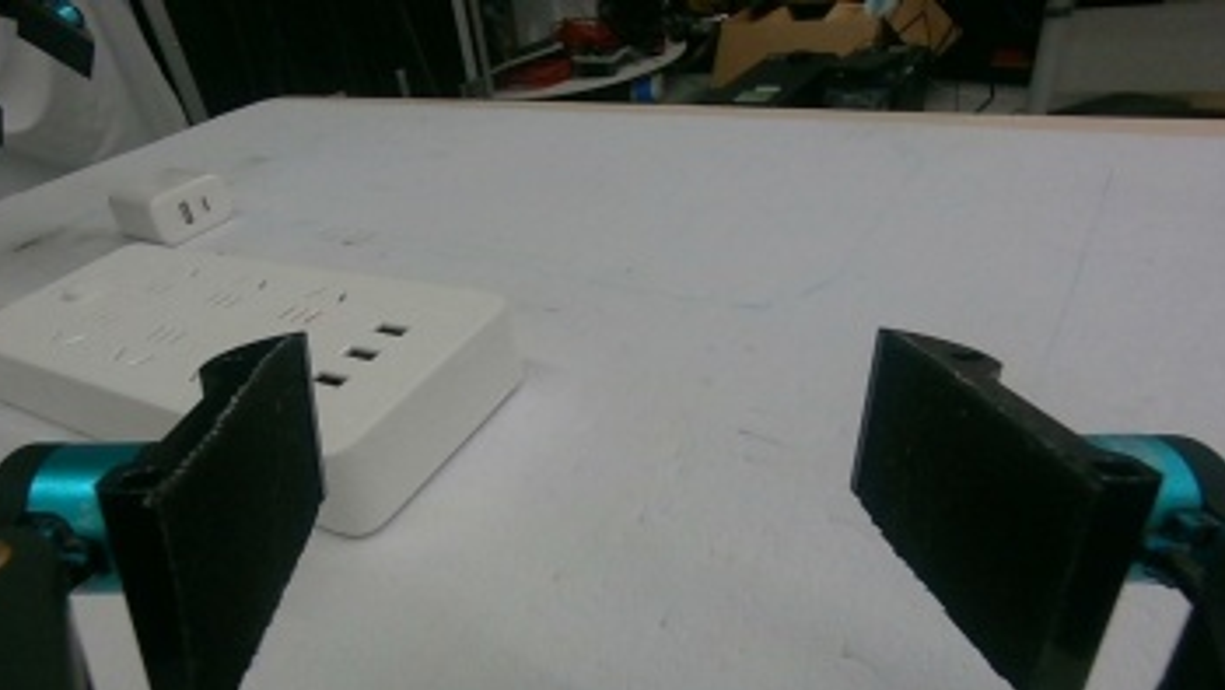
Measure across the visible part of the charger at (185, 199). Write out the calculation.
Actual size ≈ 6.2 cm
Opposite edges: (124, 227), (226, 182)
Size in pixels = √((226 − 124)² + (227 − 182)²) = 111 px
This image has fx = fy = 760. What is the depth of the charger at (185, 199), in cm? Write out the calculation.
Depth = focal length × actual size ÷ size in pixels = 760 × 6.2 ÷ 111 = 42.5 cm
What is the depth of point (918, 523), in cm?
9.8
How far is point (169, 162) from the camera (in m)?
0.581
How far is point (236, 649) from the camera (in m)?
0.087
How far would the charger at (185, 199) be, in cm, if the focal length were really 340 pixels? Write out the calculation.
Depth = focal length × actual size ÷ size in pixels = 340 × 6.2 ÷ 111 = 19.0 cm
